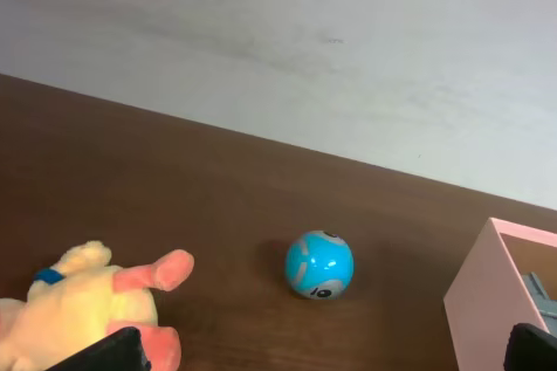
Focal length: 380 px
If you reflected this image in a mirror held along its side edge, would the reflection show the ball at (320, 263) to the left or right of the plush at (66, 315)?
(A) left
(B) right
(A)
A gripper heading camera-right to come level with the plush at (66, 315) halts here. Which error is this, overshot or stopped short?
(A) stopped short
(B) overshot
(B)
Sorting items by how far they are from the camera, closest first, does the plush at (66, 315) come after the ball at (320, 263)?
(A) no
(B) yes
(A)
